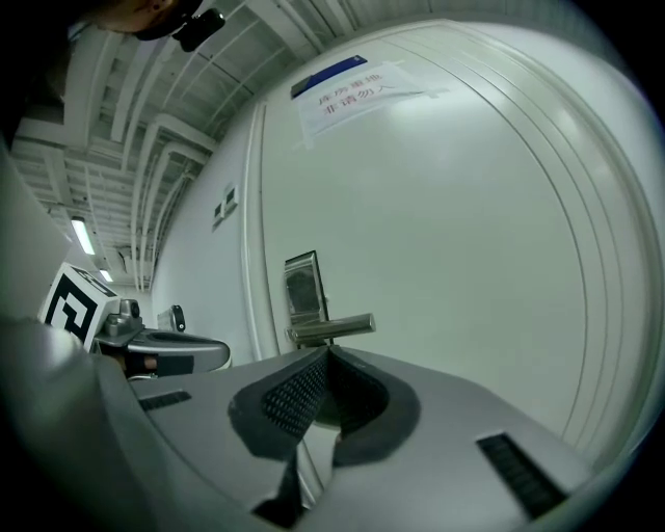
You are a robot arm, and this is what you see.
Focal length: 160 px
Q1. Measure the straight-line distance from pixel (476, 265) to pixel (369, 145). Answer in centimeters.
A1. 26.5 cm or so.

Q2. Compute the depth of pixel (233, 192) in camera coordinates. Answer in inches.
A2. Maybe 20.0 in.

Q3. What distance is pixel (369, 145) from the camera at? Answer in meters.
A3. It's roughly 0.243 m from the lens.

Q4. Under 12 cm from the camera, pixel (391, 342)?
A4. no

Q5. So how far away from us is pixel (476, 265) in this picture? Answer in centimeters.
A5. It's about 16.2 cm away.

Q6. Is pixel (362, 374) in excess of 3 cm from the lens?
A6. yes

